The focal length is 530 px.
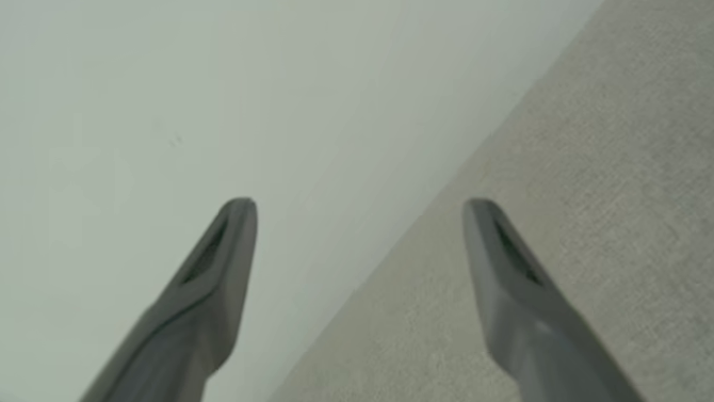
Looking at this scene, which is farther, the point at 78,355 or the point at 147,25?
the point at 78,355

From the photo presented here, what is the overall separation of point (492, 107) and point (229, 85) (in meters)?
0.309

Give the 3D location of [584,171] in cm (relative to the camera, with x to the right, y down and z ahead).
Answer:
(13.1, -1.7, 30.0)

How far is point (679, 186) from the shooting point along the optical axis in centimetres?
23.5

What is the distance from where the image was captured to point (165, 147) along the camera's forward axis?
656 mm

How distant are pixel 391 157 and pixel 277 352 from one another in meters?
0.390

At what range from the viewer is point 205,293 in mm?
86

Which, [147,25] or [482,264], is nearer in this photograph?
[482,264]

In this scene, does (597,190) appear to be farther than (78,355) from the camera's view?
No

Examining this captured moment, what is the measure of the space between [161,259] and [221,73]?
0.996ft

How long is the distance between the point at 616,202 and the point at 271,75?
43.3 centimetres

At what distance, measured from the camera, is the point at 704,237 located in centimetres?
21.2

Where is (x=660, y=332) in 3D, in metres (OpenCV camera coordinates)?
(0.122, 0.053, 0.210)

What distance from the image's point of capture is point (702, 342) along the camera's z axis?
194 mm

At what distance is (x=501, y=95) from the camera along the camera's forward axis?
0.597 metres

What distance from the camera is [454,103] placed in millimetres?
606

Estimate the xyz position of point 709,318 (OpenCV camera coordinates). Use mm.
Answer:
(132, 44, 195)

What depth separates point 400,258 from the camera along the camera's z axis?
48.0 cm

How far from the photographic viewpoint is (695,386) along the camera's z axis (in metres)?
0.189

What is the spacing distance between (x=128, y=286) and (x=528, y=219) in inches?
25.54

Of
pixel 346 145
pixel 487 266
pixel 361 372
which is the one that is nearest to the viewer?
pixel 487 266

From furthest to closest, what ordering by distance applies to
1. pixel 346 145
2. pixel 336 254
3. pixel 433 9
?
pixel 336 254 → pixel 346 145 → pixel 433 9

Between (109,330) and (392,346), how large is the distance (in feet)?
1.997
